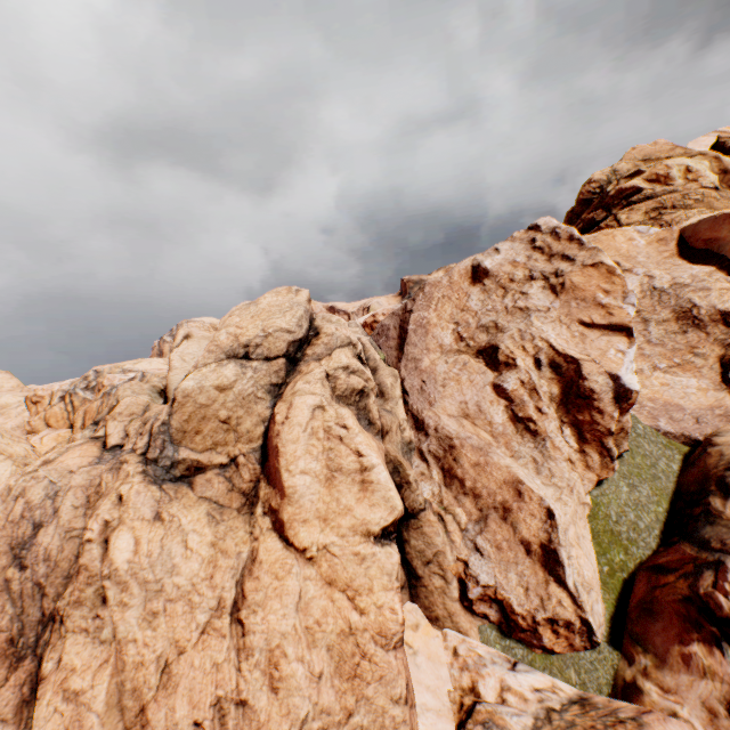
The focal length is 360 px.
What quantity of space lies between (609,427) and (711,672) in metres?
3.46

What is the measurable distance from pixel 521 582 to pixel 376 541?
2679 millimetres

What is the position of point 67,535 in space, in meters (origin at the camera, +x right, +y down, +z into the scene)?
(-5.57, 3.20, 6.85)

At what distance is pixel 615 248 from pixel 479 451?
7871 millimetres

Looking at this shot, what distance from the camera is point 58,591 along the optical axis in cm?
645

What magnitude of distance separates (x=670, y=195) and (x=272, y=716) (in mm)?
17024

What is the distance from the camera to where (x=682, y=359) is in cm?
846

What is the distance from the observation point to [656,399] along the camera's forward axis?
794 cm

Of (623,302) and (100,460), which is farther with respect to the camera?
(100,460)

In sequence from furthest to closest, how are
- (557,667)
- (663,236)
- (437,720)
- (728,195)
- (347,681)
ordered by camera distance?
(728,195), (663,236), (557,667), (437,720), (347,681)

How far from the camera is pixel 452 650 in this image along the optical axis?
5.81m

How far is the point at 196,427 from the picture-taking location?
7574 millimetres

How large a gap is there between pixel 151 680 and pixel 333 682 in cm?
271

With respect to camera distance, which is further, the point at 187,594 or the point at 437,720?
the point at 187,594

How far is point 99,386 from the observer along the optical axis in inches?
2288

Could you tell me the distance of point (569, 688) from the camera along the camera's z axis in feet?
16.8

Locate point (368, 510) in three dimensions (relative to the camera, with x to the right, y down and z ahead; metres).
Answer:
(0.06, 2.15, 5.39)

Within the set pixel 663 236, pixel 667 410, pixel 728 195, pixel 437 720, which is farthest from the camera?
pixel 728 195

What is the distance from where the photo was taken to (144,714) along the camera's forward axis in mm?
5062

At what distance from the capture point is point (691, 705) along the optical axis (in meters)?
4.33

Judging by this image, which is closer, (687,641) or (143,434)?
(687,641)

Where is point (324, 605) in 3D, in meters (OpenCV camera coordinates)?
(-0.57, 3.36, 5.10)

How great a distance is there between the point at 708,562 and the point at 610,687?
87.5 inches
